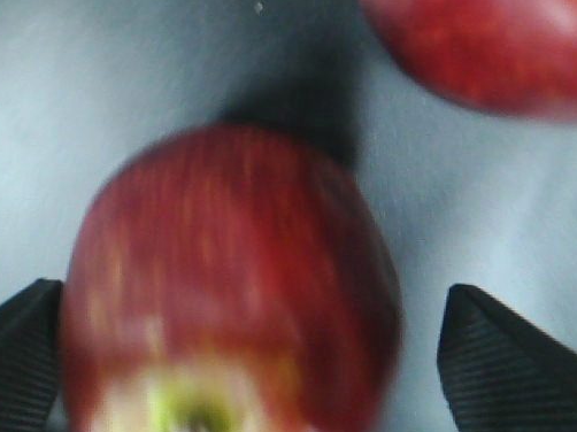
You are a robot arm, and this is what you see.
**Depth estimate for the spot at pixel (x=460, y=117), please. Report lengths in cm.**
14.2 centimetres

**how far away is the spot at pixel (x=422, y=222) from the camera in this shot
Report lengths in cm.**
15.5 centimetres

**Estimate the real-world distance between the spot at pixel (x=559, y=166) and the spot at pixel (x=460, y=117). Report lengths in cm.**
2.7 centimetres

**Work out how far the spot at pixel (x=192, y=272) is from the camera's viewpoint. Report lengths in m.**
0.093 metres

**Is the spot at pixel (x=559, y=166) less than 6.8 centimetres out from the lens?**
no

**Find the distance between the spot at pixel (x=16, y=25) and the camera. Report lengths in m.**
0.144 metres

